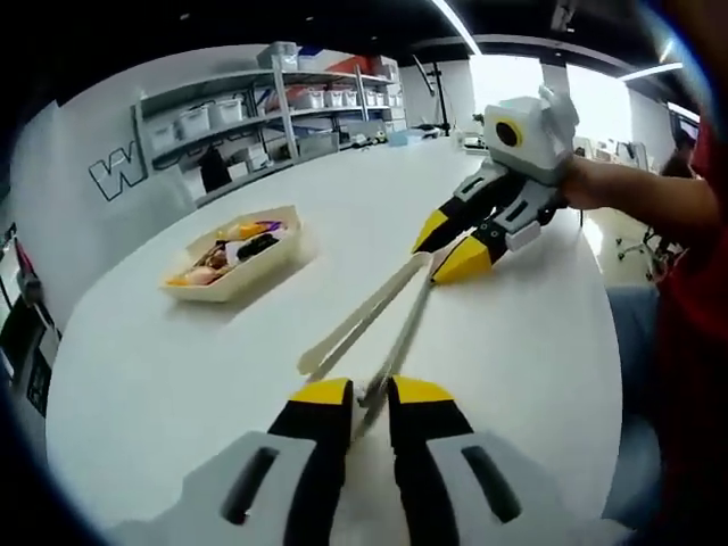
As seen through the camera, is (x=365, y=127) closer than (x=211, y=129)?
No

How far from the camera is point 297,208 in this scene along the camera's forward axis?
1.450 ft

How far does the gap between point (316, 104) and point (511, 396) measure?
3.173 m

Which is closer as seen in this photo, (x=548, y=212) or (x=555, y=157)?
(x=555, y=157)

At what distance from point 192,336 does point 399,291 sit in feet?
0.654

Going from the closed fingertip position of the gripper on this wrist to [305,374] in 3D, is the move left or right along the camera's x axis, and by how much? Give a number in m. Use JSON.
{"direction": "left", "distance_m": 0.037}

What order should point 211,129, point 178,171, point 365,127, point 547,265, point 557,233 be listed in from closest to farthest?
1. point 547,265
2. point 557,233
3. point 178,171
4. point 211,129
5. point 365,127

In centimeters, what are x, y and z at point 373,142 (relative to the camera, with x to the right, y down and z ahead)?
(3.4, -83.5, 138.5)

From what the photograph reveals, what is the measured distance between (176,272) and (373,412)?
30.0cm

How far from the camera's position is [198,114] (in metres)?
1.312

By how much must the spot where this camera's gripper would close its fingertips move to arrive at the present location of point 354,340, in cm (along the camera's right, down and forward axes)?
(-0.7, -0.5, 3.2)

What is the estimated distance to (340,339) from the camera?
0.156 meters

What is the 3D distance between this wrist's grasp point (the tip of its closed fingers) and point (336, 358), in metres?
0.029

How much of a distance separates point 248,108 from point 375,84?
249.7 cm

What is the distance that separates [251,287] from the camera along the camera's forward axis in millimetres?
232

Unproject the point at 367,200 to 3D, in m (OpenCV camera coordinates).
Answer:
(-0.001, -0.124, 0.402)

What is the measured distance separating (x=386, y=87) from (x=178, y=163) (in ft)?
12.399

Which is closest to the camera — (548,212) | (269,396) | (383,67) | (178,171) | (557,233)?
(269,396)

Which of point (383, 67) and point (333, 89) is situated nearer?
point (333, 89)

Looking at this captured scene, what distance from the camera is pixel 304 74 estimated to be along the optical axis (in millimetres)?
2074

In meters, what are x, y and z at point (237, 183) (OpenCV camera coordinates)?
(-1.229, -0.835, 1.902)

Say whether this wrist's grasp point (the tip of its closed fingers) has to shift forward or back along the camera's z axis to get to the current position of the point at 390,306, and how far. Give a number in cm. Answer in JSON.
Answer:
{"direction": "forward", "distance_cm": 5.4}

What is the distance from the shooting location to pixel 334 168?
79.4 cm

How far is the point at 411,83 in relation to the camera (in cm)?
389.2

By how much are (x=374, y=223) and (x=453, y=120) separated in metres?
5.489

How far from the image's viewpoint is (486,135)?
0.172 m

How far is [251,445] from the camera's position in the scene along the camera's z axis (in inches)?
2.03
